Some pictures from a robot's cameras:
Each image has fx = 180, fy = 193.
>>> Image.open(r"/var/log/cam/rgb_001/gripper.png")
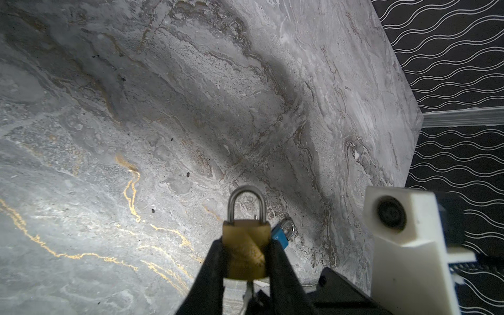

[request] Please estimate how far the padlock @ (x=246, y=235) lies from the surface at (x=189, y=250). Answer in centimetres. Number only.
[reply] 18.6
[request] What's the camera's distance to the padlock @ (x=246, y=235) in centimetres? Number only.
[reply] 8.6
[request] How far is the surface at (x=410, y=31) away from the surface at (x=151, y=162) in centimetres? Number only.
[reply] 67.3
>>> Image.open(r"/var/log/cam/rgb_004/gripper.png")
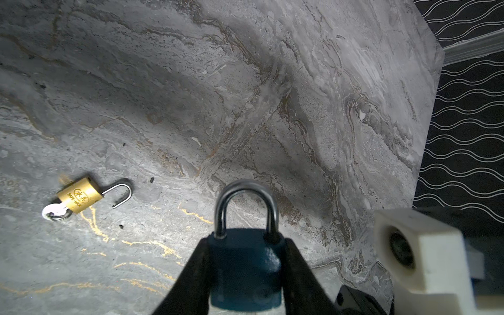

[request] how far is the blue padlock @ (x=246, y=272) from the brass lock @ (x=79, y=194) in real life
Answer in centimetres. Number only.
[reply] 17.6
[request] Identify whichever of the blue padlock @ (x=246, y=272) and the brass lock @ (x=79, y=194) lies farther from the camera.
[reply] brass lock
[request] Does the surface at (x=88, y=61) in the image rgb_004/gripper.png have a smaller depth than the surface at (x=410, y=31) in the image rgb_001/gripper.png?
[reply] Yes.
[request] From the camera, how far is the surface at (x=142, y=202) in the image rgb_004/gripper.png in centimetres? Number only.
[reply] 19.4
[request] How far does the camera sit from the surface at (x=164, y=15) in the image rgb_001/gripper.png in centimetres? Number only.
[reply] 20.3
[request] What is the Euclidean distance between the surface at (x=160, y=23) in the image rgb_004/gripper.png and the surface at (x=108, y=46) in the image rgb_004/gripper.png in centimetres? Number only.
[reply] 5.7
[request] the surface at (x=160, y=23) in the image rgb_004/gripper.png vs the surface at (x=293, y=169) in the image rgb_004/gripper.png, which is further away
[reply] surface at (x=293, y=169) in the image rgb_004/gripper.png
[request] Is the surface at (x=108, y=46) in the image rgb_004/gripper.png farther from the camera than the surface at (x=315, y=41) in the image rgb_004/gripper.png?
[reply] No.
